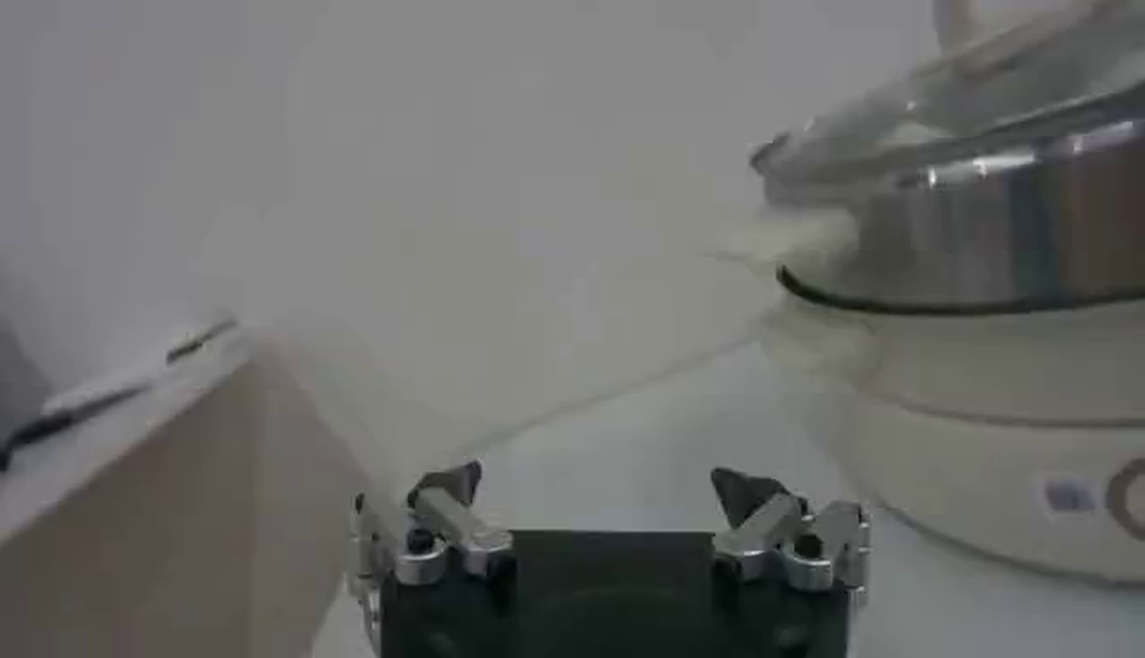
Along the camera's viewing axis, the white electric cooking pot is 23.9cm out.
